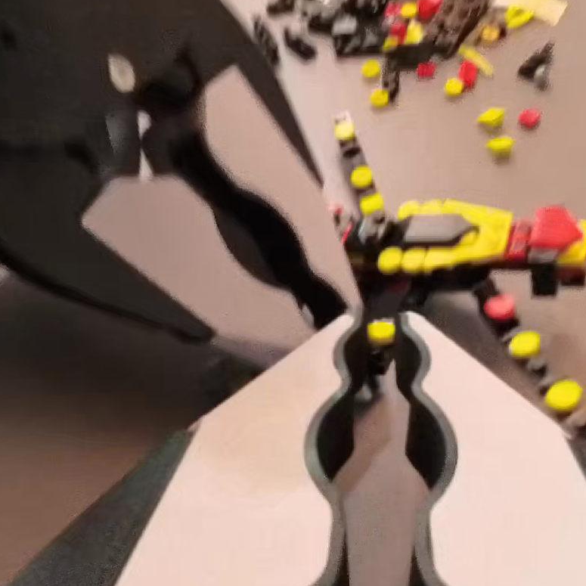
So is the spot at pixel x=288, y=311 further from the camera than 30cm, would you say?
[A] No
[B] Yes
A
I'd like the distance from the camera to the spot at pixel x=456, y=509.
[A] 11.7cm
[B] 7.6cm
B
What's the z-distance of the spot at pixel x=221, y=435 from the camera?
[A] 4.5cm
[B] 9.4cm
B
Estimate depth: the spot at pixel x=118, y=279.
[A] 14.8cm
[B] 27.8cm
A
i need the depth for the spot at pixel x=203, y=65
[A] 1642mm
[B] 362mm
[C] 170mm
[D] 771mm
C
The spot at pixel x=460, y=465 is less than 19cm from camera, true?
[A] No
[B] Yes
B
